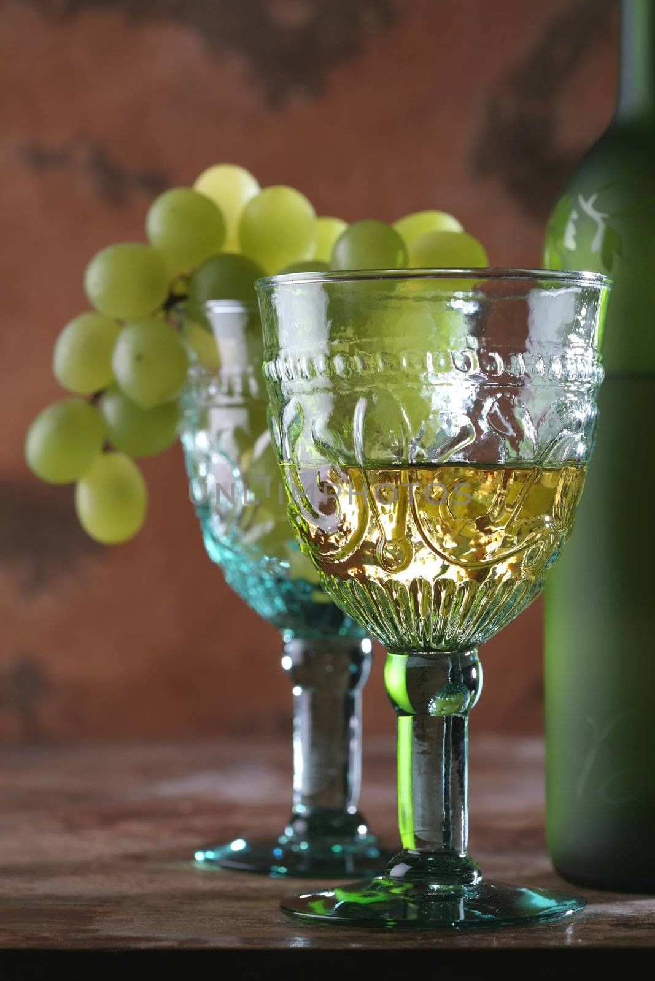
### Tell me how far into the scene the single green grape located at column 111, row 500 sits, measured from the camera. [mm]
682 mm

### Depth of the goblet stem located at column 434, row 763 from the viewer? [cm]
52.7 cm

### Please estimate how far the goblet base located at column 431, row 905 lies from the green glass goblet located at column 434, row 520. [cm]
9.2 cm

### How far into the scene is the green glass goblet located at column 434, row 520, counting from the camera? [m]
0.514 m

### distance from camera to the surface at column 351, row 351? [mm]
519 mm

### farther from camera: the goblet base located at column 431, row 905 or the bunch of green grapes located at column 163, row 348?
the bunch of green grapes

